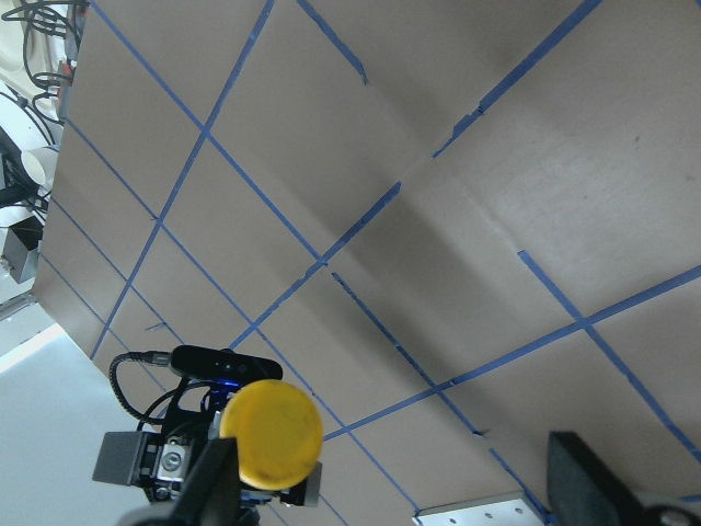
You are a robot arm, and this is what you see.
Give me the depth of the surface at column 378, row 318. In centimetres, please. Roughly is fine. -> Approximately 70 cm.
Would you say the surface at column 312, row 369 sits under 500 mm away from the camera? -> Nope.
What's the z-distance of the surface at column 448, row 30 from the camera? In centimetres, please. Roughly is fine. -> About 46 cm.
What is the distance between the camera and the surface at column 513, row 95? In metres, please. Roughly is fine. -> About 0.46 m from the camera.
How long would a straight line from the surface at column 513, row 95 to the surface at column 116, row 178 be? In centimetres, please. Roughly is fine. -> Around 69 cm, point to point.
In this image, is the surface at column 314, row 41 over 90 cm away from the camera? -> Nope.
